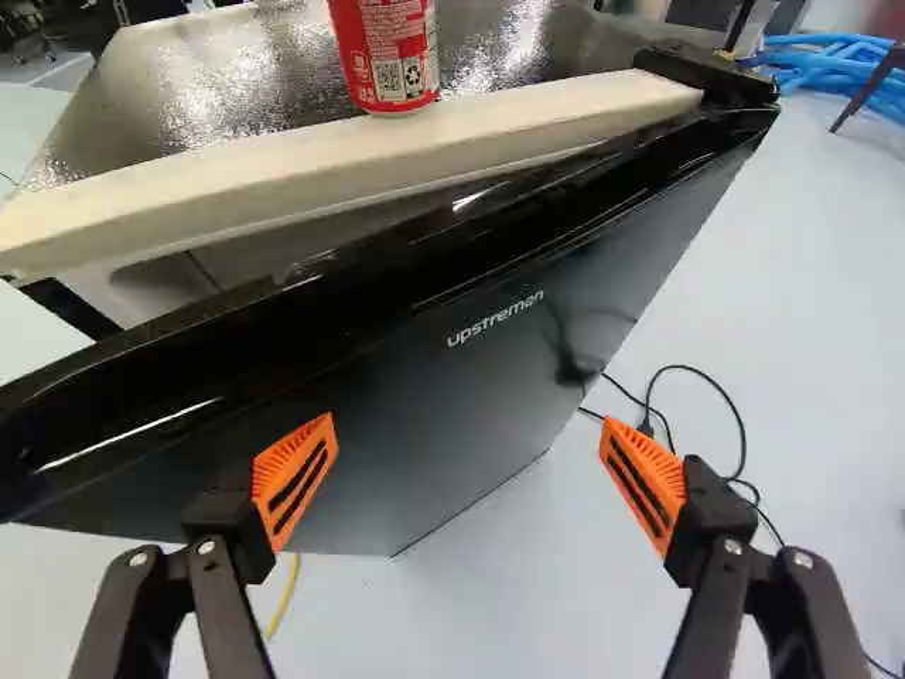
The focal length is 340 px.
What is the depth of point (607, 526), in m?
0.809
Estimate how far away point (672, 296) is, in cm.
120.1
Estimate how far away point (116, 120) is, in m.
0.225
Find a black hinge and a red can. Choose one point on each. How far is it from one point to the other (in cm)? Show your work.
Black hinge: at (706, 74), depth: about 22.6 cm
Red can: at (385, 53), depth: about 18.1 cm
Gap across the image: about 21.1 cm
Depth gap = 22.6 - 18.1 = 4.5 cm
Total distance = sqrt(gap across the image^2 + depth gap^2) = sqrt(21.1^2 + 4.5^2) = 21.6 cm
